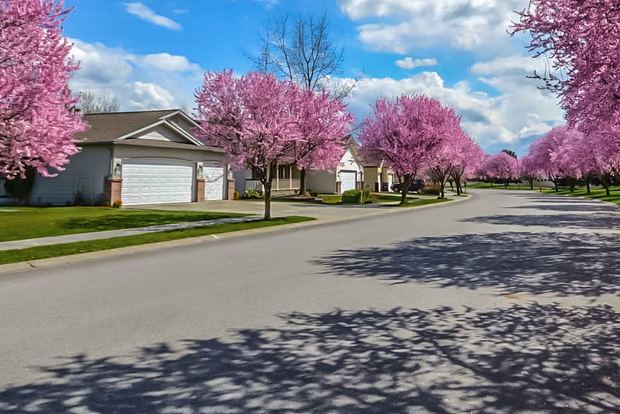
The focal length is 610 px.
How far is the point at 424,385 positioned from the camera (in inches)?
206

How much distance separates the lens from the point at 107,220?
918 inches

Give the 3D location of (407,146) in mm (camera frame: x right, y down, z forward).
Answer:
(6864, -4216, 41901)

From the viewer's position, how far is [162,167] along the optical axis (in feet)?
120

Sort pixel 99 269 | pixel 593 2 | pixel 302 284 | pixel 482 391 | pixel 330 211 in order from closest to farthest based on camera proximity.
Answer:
pixel 482 391 → pixel 593 2 → pixel 302 284 → pixel 99 269 → pixel 330 211

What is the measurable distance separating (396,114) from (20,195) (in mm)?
23265

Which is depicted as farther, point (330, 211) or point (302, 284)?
point (330, 211)

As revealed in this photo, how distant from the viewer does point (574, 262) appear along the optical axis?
11799 millimetres

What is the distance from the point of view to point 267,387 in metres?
5.35

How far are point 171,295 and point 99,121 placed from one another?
3041 centimetres

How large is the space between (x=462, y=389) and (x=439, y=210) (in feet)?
93.4

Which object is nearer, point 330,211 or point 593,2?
point 593,2

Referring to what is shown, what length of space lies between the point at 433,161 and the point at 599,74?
31.5 meters

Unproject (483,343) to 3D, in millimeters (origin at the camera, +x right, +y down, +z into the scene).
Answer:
(1834, 1420, 6397)

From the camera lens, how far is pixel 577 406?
184 inches

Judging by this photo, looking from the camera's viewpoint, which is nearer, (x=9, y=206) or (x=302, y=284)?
(x=302, y=284)

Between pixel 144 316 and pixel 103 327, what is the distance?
24.0 inches

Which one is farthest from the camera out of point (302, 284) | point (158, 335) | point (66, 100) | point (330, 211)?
point (330, 211)

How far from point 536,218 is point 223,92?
14787mm

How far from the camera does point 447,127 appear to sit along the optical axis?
4572 cm

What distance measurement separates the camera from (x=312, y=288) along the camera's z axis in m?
9.72

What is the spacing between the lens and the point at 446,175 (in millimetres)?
60770

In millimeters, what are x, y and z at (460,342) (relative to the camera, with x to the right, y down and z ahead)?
(1605, 1412, 6448)
